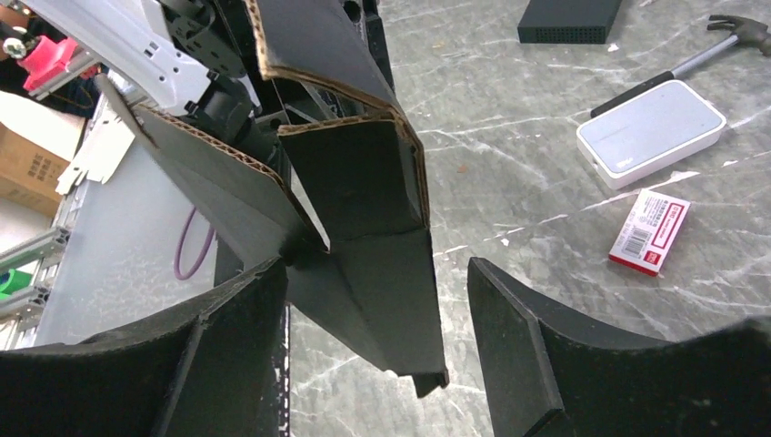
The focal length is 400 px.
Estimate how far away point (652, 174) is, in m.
0.361
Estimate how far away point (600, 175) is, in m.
0.379
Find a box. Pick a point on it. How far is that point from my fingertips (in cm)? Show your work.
Where the fingertips would meet: at (377, 266), depth ≈ 14.9 cm
Box: at (33, 167), depth ≈ 225.1 cm
Forward = object depth − fingertip depth = 225.1 − 14.9 = 210.2 cm
Right of the fingertips ≈ -206.8 cm
Down from the fingertips ≈ -29.9 cm
Total distance = √(forward² + right² + down²) = √(210.2² + (-206.8)² + (-29.9)²) = 296.4 cm
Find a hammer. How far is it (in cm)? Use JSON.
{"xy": [750, 34], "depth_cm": 37.0}
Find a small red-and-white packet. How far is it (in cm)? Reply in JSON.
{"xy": [659, 209], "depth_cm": 33.1}
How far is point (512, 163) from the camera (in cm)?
42.7
